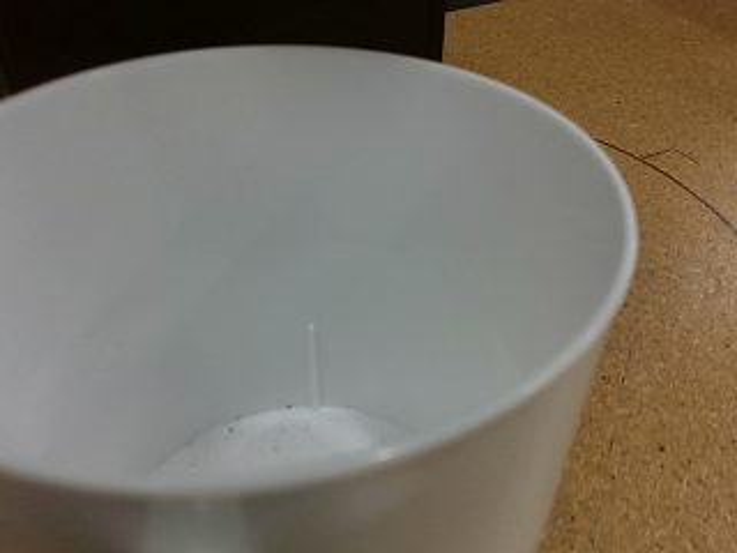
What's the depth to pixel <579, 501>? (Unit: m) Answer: 0.228 metres.
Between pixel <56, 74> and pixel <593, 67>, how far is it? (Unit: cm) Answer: 38.2 centimetres.
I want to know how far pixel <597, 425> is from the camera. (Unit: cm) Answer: 25.0 centimetres.
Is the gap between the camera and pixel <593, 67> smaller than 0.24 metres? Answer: No.
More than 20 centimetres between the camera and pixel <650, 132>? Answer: Yes.
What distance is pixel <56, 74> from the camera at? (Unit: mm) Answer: 175 millimetres.
